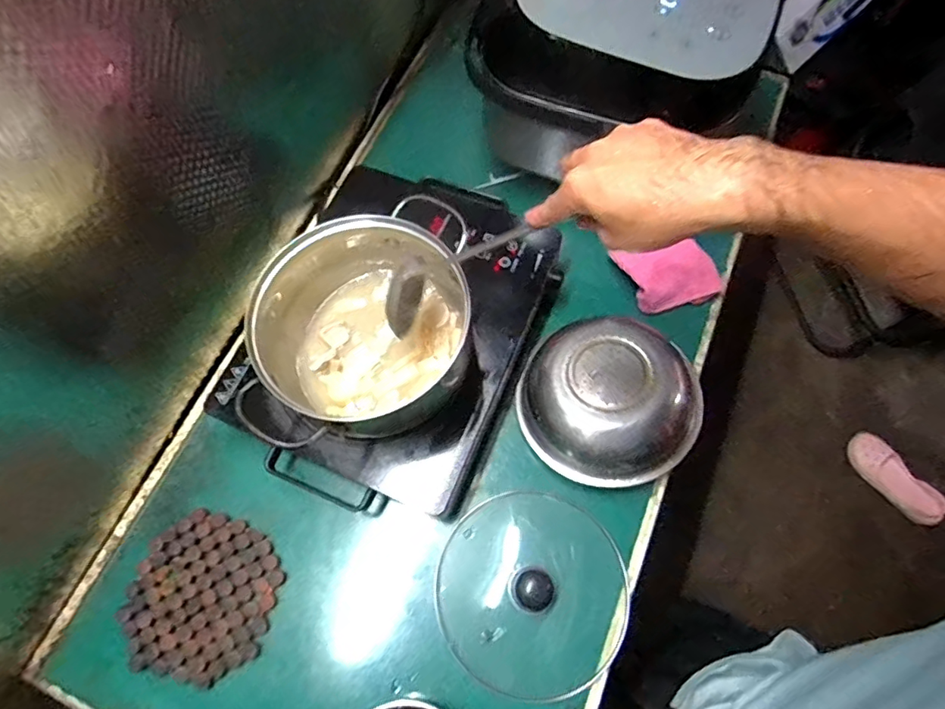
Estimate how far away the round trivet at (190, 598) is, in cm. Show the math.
Endpoints: (229, 516), (173, 679)
Real span ≈ 19.5 cm
Span in pixels = √((229 − 173)² + (679 − 516)²) = 172 px
Focal length ≈ 530 px
Distance = focal length × real span ÷ span in pixels = 530 × 19.5 ÷ 172 = 60.1 cm
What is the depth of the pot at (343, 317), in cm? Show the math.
Endpoints: (357, 214), (357, 438)
Real span ≈ 24.2 cm
Span in pixels = 438 − 214 = 224 px
Distance = focal length × real span ÷ span in pixels = 530 × 24.2 ÷ 224 = 57.3 cm
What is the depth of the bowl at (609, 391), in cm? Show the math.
Endpoints: (515, 402), (703, 402)
Real span ≈ 21.8 cm
Span in pixels = 703 − 515 = 188 px
Distance = focal length × real span ÷ span in pixels = 530 × 21.8 ÷ 188 = 61.5 cm
